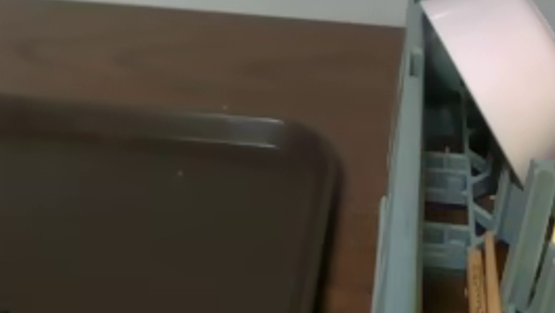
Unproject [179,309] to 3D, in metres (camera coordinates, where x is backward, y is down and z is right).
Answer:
(-0.329, 0.071, -0.044)

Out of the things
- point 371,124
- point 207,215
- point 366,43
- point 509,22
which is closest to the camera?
point 509,22

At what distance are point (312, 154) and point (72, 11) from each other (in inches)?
12.25

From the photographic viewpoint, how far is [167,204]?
395 mm

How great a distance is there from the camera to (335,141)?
1.458 ft

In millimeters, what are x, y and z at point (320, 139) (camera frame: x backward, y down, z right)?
(-435, -11, 28)

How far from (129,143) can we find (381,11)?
10.24 inches

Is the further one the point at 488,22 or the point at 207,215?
the point at 207,215

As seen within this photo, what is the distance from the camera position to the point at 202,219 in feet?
1.260

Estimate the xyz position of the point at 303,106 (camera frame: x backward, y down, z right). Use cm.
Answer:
(-48.3, -3.6, 2.0)

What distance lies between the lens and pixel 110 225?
38.0cm

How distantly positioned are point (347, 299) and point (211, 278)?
68mm

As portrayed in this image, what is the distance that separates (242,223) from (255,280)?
0.044m

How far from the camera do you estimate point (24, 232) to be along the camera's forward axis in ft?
1.237

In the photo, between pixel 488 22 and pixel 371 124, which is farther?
pixel 371 124

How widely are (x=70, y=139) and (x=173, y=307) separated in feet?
0.547

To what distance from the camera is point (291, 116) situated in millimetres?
472

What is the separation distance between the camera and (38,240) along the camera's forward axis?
37.2cm

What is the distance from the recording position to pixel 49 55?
1.809 ft

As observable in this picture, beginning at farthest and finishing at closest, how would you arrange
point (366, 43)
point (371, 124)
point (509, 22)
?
1. point (366, 43)
2. point (371, 124)
3. point (509, 22)

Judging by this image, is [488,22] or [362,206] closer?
[488,22]

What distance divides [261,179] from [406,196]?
0.601 ft

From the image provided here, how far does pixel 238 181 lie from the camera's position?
411 mm
